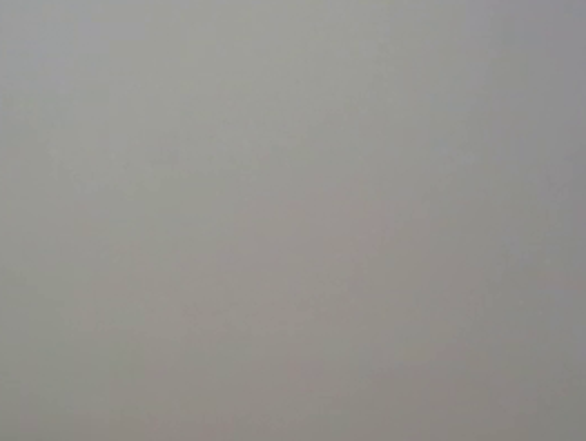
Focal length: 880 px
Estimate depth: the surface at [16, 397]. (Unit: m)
0.581

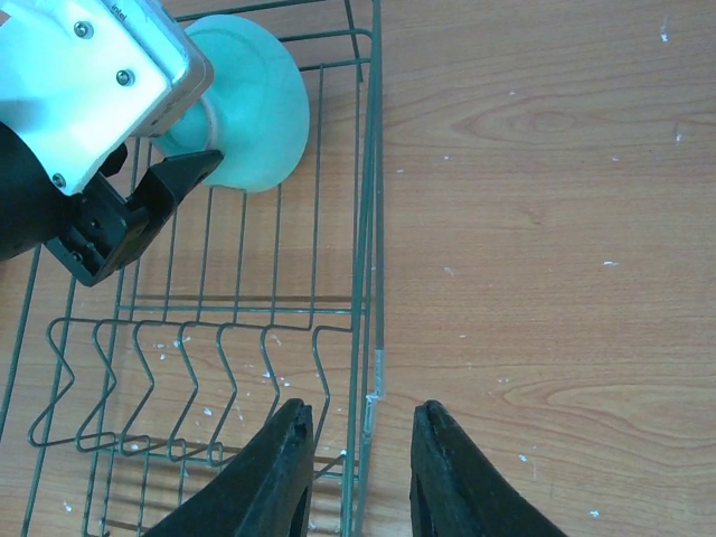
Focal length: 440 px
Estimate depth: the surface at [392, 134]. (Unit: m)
0.339

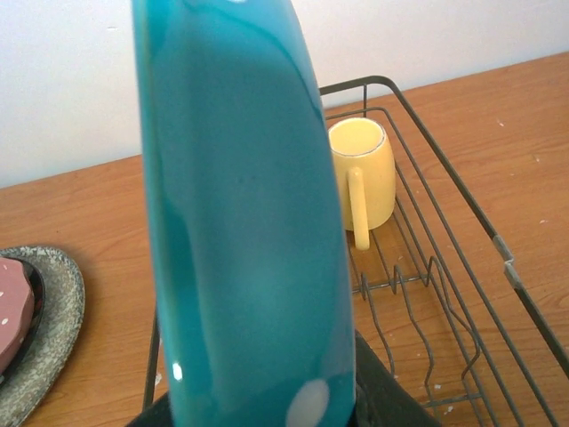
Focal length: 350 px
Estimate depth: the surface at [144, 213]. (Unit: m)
0.497

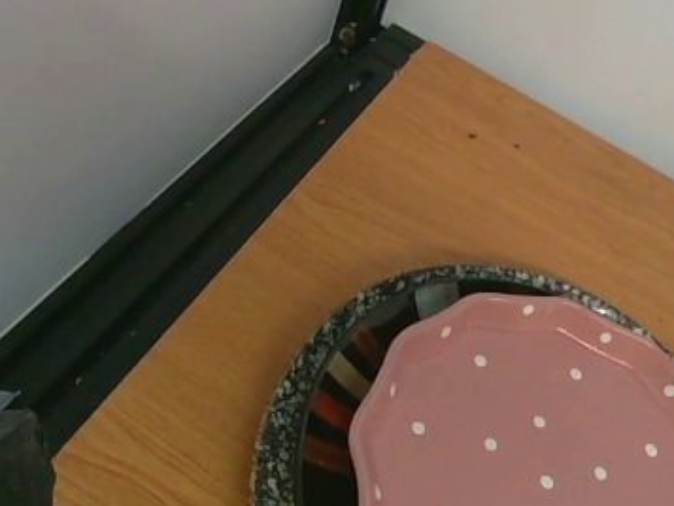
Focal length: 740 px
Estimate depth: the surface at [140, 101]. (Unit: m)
0.399

